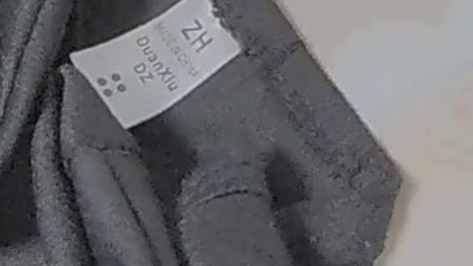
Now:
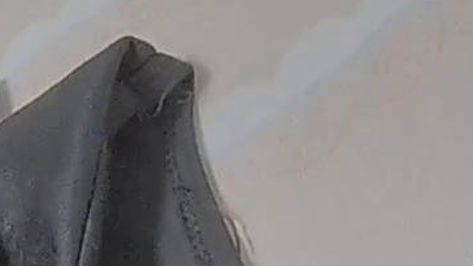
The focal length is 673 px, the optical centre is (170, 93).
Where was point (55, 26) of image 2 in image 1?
out of view
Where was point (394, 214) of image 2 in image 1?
out of view
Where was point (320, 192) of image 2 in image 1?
out of view
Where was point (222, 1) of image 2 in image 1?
out of view
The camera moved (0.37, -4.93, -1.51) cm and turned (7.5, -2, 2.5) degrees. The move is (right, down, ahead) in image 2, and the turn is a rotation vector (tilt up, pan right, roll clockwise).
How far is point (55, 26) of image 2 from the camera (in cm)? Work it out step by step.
Same point in image 1: out of view, so can't triangulate
Depth by eye ~ 24.2 cm
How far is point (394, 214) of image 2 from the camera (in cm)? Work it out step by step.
Same point in image 1: out of view, so can't triangulate
Depth by eye ~ 14.3 cm
